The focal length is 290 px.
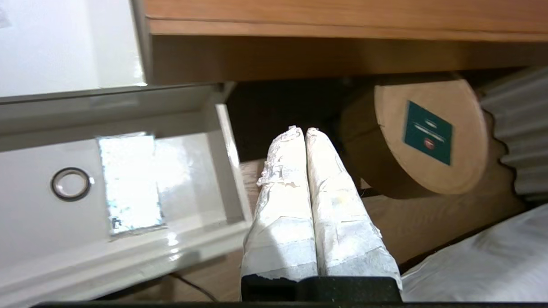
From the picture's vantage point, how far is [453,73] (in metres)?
0.84

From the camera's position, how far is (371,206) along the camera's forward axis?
1306 mm

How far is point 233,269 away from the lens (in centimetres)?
99.3

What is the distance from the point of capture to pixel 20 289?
19.09 inches

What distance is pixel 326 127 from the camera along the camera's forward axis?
1.27 meters

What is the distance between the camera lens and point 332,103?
52.77 inches

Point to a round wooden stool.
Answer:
[421, 136]

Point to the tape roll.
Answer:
(70,184)

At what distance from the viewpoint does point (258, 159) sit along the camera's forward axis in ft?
3.71
